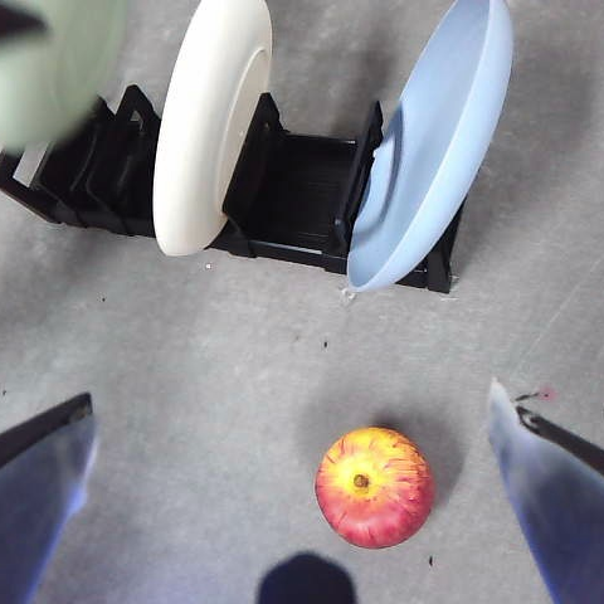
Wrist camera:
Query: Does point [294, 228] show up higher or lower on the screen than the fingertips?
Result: higher
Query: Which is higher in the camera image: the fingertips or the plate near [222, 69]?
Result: the plate near [222, 69]
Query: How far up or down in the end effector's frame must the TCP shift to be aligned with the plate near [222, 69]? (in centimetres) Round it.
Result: up by 8
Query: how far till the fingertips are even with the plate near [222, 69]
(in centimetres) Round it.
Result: 24
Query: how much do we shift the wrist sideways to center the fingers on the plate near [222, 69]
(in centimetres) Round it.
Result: left by 4
